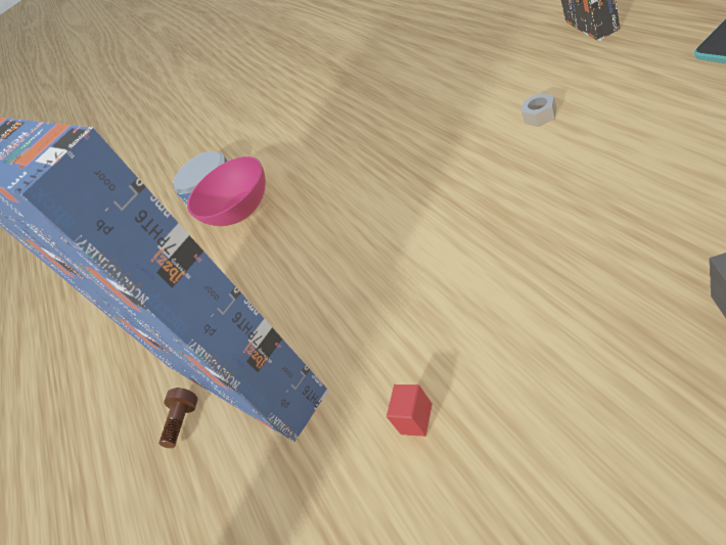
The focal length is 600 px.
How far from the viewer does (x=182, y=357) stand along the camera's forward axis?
484mm

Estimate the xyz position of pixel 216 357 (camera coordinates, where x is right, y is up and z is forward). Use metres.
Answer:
(-0.105, -0.061, 0.427)

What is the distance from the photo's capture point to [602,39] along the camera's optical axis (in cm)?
69.0

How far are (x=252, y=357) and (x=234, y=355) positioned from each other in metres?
0.017

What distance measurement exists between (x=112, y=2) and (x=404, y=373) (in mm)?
1907

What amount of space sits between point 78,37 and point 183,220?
52.51 inches

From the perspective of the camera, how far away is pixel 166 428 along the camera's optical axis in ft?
1.810

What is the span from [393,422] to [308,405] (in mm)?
89

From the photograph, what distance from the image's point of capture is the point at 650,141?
1.836ft

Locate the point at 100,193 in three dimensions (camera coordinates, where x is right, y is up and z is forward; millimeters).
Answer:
(-151, 45, 340)

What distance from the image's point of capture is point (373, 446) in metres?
0.476

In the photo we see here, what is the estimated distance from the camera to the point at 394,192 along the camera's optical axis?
67.0cm

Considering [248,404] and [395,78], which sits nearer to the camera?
[248,404]

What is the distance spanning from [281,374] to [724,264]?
0.327 m

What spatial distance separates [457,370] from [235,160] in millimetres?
449

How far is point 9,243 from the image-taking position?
1.026 metres

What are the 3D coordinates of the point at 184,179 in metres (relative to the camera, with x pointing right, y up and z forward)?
(-0.249, 0.130, 0.827)

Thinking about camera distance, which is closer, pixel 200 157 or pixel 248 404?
pixel 248 404

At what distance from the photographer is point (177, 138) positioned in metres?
1.013

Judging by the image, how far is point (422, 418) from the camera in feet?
1.504
